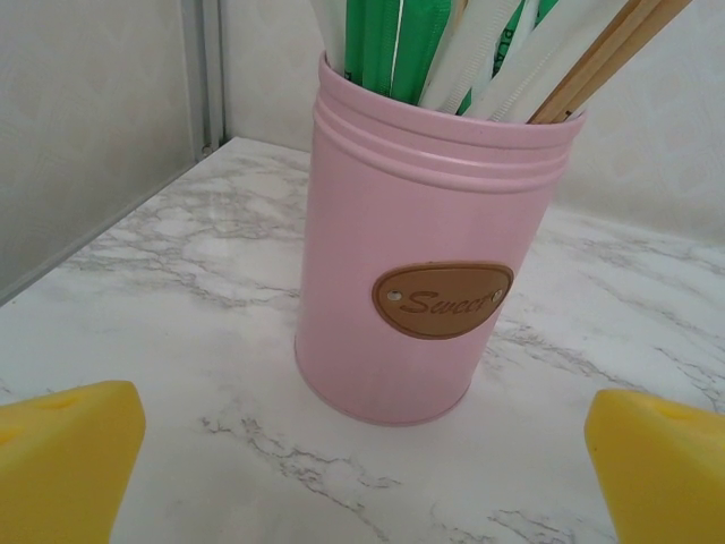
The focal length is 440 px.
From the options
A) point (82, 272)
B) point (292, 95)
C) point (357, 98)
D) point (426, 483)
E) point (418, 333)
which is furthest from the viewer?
point (292, 95)

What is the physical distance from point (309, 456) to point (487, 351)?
5.07 inches

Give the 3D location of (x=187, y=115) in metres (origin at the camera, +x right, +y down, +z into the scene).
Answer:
(-0.188, -0.168, 0.478)

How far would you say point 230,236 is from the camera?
13.23 inches

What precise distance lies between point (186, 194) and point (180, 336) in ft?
0.547

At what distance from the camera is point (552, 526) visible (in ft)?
0.636

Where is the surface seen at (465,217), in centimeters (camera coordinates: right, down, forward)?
(3.5, -1.8, 15.0)

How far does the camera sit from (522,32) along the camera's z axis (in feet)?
0.381

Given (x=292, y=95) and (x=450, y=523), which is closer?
(x=450, y=523)

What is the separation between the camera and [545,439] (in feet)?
0.754

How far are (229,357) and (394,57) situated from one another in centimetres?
18.1

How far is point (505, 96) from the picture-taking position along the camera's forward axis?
0.415 feet

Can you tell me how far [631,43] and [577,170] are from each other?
0.370 meters

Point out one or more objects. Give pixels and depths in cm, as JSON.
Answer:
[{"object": "pink tin", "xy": [425, 268], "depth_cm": 16.3}]

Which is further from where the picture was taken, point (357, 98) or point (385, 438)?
point (385, 438)

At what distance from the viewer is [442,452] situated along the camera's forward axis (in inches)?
8.51

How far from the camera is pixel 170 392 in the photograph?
223 millimetres

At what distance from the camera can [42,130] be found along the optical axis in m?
0.311
